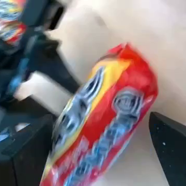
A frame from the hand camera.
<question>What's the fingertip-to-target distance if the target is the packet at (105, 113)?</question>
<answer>20 mm</answer>
